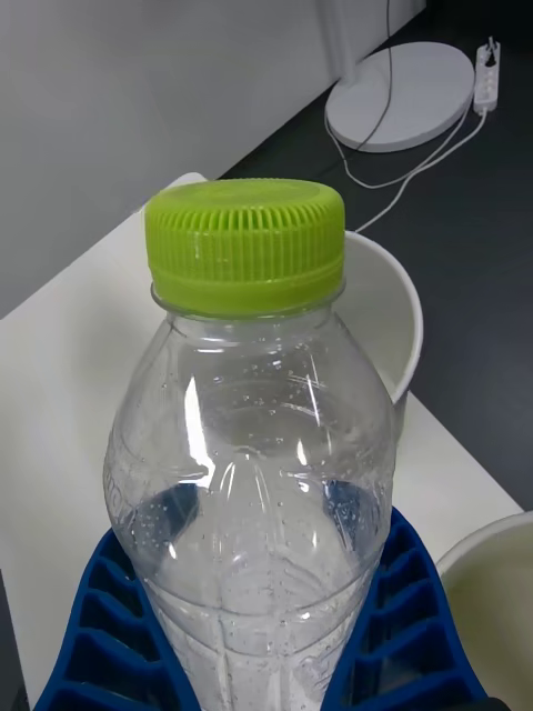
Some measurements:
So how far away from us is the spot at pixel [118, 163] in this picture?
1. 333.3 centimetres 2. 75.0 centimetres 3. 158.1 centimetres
3
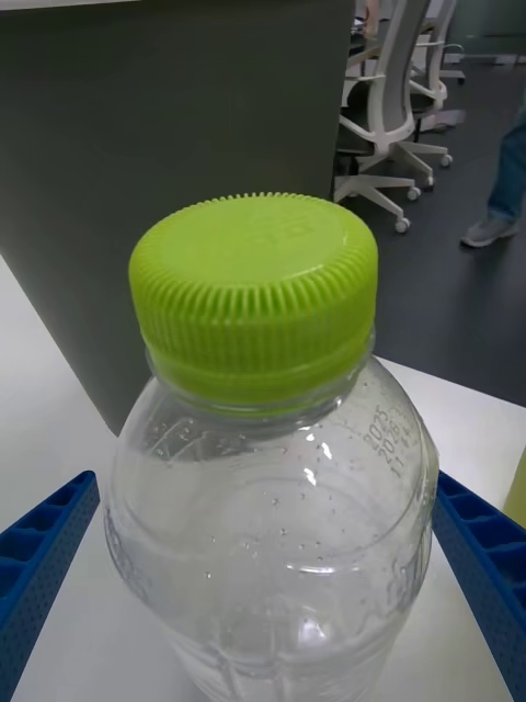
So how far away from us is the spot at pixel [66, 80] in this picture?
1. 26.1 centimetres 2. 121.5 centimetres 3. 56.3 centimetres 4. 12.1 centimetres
4
